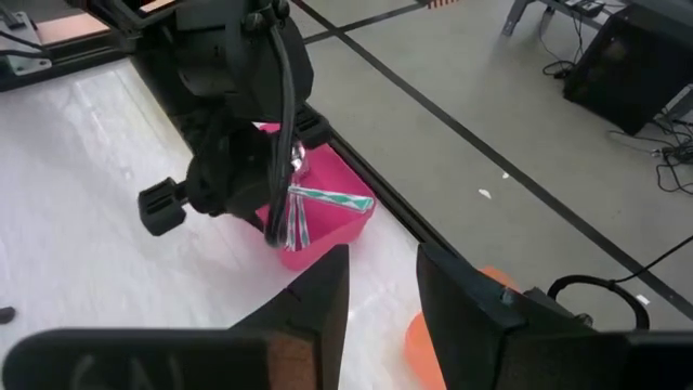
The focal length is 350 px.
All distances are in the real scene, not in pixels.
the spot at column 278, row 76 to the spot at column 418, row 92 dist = 1.94 meters
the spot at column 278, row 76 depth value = 0.21 meters
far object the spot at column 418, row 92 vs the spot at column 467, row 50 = The spot at column 467, row 50
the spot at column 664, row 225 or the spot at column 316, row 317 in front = The spot at column 316, row 317
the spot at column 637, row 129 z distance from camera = 1.96 meters
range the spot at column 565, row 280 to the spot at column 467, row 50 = 1.74 meters
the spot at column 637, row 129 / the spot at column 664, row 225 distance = 0.64 meters
